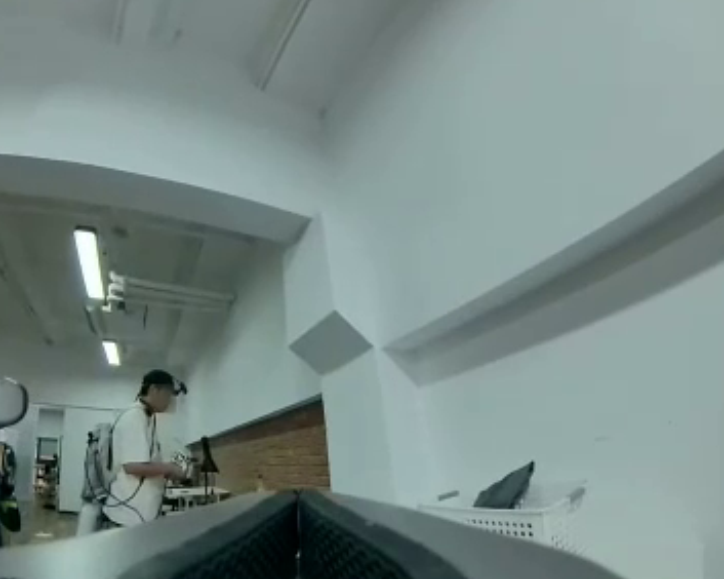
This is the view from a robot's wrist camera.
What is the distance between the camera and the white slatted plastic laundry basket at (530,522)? About 16.6 in
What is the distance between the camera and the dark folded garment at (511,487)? About 25.4 in
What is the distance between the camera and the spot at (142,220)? About 86.9 in
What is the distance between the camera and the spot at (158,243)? About 107.1 in
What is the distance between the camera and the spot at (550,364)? About 31.6 in
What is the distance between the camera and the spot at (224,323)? About 130.5 in
